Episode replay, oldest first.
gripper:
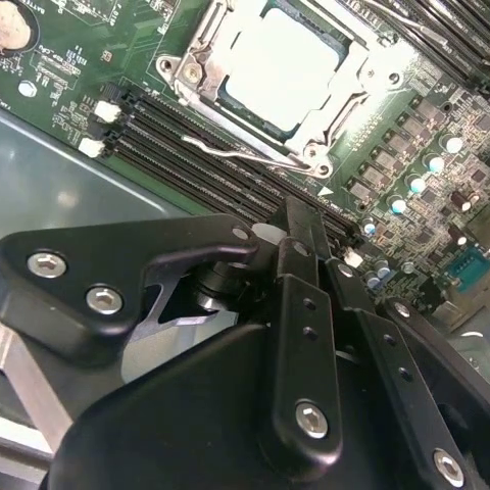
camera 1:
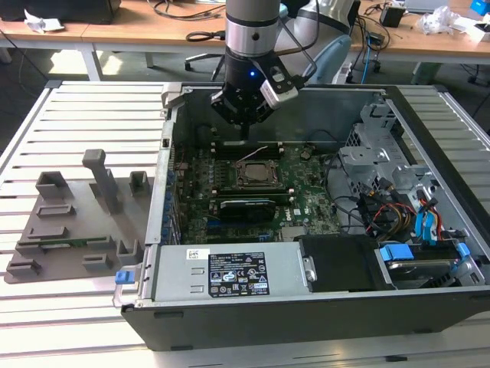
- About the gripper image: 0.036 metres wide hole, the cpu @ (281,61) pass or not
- no
